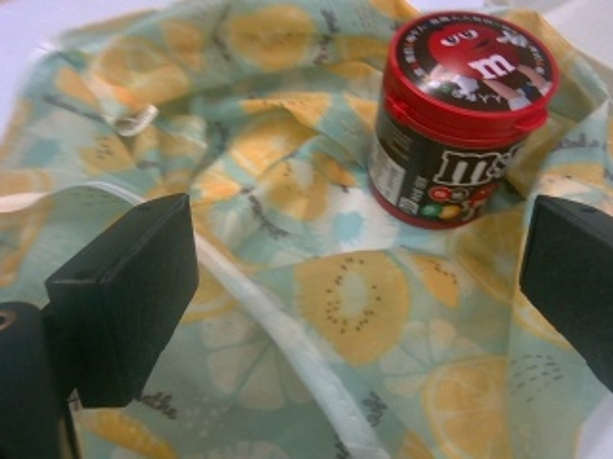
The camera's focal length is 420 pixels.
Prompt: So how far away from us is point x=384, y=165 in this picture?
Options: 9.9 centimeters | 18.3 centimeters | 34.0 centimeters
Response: 18.3 centimeters

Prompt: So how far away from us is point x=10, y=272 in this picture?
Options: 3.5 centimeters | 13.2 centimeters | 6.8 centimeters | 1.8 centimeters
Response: 13.2 centimeters

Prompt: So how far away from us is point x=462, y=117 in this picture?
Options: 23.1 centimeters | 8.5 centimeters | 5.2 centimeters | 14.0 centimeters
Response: 14.0 centimeters

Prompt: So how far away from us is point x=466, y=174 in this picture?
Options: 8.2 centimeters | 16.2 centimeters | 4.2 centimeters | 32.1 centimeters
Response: 16.2 centimeters

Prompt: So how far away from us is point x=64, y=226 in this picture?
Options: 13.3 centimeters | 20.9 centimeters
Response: 13.3 centimeters

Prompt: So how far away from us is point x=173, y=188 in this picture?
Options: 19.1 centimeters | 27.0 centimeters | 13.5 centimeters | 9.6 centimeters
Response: 19.1 centimeters

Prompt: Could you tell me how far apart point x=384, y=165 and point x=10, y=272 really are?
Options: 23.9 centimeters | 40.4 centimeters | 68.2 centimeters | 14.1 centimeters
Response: 14.1 centimeters

